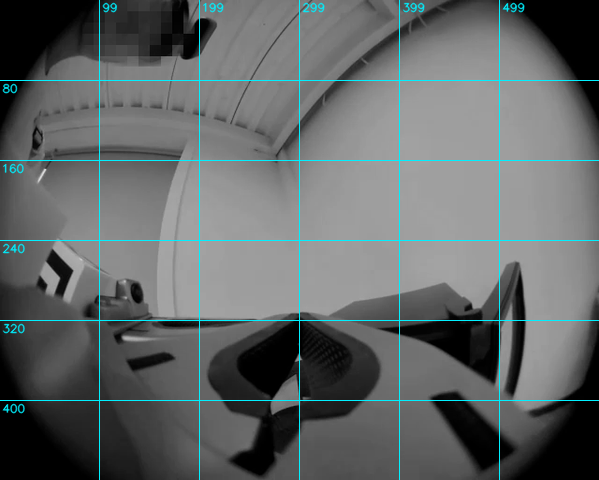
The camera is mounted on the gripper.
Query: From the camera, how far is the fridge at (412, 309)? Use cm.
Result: 26.2 centimetres
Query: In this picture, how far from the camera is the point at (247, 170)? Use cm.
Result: 123.8 centimetres
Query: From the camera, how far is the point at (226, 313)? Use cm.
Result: 76.6 centimetres
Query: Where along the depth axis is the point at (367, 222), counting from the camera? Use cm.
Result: 76.9 centimetres
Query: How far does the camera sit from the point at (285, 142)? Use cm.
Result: 142.0 centimetres
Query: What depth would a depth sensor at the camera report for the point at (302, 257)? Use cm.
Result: 120.4 centimetres
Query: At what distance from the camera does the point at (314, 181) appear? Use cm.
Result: 112.4 centimetres
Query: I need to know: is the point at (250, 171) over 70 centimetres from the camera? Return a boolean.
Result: True
